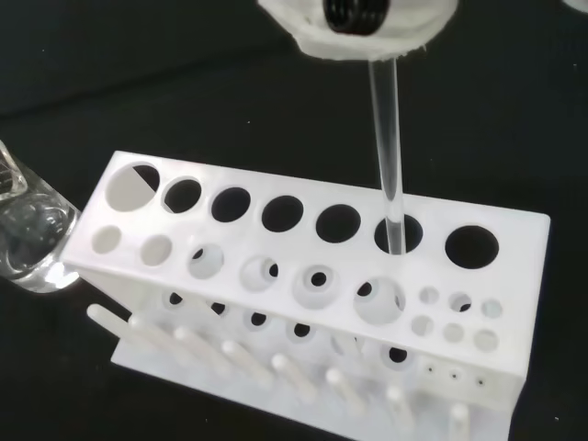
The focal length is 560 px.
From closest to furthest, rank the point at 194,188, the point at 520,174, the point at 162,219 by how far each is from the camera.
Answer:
1. the point at 162,219
2. the point at 194,188
3. the point at 520,174

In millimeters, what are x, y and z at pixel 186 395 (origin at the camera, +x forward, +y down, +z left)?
(337, 104, 66)

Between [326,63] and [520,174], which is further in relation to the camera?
[326,63]

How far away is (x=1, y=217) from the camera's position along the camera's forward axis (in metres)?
0.34

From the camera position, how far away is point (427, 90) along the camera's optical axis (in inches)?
15.83

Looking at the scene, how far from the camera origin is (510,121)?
374mm

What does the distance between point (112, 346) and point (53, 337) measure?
0.04 m

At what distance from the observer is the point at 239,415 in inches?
12.74

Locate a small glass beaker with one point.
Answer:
(23, 225)

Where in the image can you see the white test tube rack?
(312, 294)

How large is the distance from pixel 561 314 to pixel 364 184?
5.61 inches

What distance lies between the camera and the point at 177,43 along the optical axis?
19.29 inches

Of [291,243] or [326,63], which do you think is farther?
[326,63]

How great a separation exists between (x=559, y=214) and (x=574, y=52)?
0.420 ft

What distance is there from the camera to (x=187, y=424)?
1.076ft

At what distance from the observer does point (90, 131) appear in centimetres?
46.3

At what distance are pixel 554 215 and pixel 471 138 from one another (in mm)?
74

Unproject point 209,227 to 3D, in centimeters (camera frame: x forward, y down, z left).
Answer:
(27.9, 0.3, 4.4)

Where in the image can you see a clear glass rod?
(389, 152)

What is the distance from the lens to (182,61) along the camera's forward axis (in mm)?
478
